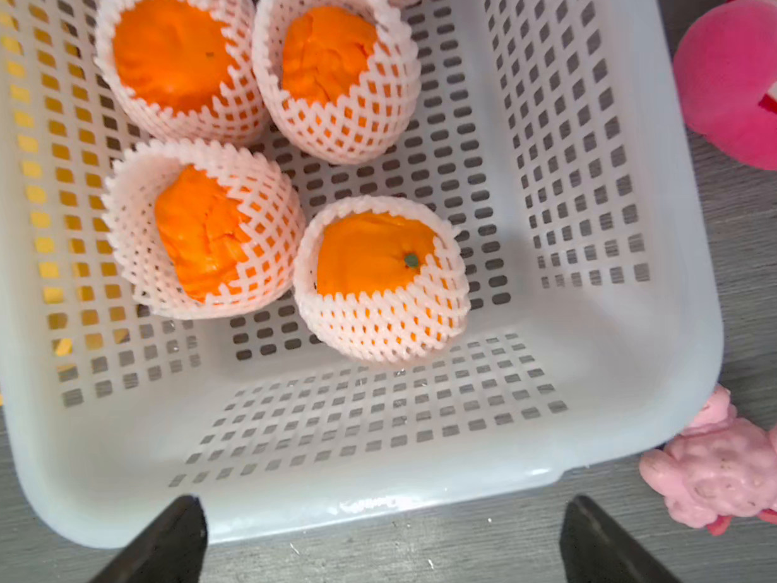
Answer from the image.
How far laterally do the gripper fingers have to travel to be aligned with the white basket near <330, 480>, in metres? Format: JSON Positive means left.
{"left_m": 0.024}
